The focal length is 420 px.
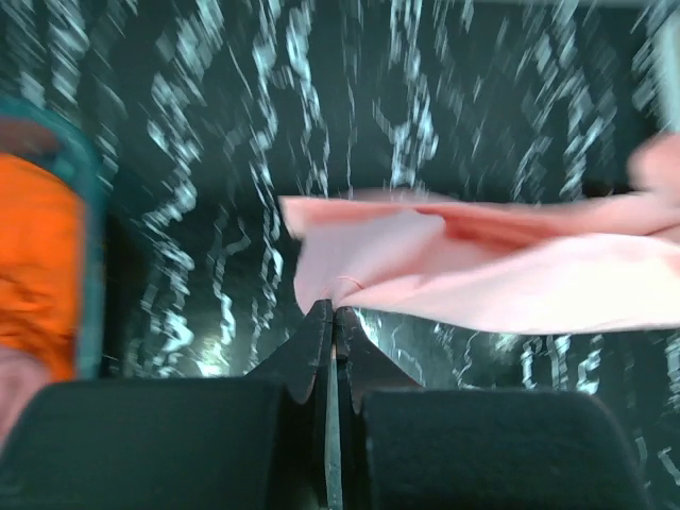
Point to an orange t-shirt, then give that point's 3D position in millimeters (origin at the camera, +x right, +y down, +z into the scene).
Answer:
(37, 266), at (-288, 7, 389)

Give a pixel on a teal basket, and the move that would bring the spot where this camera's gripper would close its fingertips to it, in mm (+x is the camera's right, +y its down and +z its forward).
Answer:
(91, 277), offset (-223, -2, 220)

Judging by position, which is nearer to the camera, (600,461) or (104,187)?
(600,461)

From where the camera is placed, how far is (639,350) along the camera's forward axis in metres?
0.50

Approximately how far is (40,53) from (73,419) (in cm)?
58.4

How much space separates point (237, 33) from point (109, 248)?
28.8 centimetres

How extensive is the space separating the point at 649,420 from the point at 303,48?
611mm

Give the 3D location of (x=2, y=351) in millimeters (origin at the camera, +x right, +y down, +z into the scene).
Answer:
(-276, 75, 334)

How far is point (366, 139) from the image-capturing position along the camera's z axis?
48.9cm

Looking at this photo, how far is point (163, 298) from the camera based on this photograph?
17.66 inches

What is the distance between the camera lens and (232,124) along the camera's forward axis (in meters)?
0.47

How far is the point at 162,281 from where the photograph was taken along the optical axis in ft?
1.48

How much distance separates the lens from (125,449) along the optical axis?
30 millimetres

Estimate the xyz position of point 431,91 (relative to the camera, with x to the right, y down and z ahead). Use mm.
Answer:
(110, -204, 504)

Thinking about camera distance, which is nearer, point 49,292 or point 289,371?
point 289,371

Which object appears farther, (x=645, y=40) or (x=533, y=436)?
(x=645, y=40)

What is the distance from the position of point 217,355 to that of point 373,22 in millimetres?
434

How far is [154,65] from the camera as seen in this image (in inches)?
18.54

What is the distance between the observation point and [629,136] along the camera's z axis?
1.728ft
